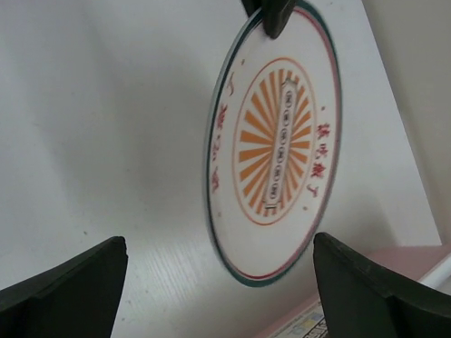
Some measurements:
Which direction of camera yaw, right or left, would bring the label at x=304, y=334 closer to the middle of the image? -> right
Which vertical edge of the picture, right or left, is nearest to the label at x=304, y=334? -> right
